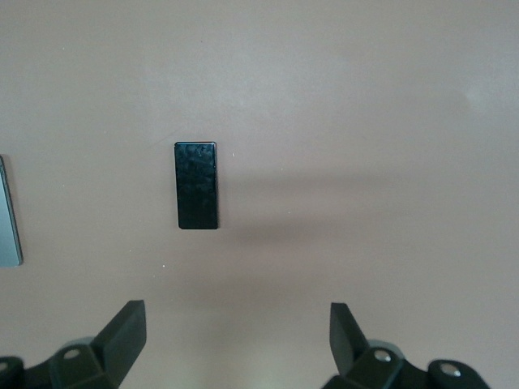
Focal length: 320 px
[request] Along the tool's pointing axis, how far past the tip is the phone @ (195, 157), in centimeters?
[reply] 39.9
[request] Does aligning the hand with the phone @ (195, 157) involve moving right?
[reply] Nope
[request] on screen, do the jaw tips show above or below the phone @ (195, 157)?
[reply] Below
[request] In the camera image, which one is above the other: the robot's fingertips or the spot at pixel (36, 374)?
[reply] The robot's fingertips
